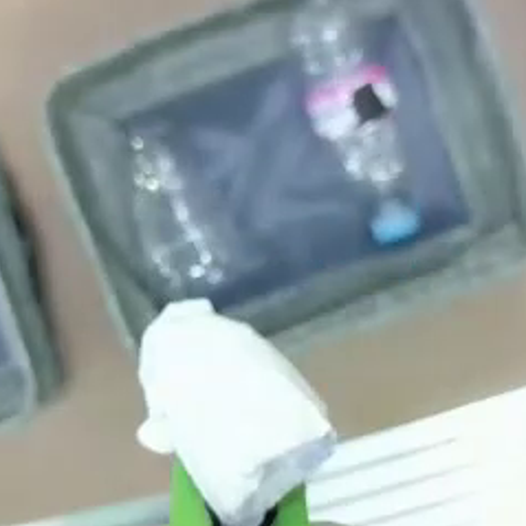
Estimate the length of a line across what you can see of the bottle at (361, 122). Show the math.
Real span ≈ 16.9 cm
Edge pixels: (303, 5), (416, 232)
Apparent span = √((416 - 303)² + (232 - 5)²) = 254 px
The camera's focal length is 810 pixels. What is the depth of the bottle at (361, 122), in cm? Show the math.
Distance = focal length · real span / apparent span = 810 · 16.9 / 254 = 53.9 cm
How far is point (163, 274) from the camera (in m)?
0.578
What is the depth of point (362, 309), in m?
0.518
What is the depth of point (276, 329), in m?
0.576
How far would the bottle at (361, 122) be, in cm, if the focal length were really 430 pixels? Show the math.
Distance = focal length · real span / apparent span = 430 · 16.9 / 254 = 28.6 cm
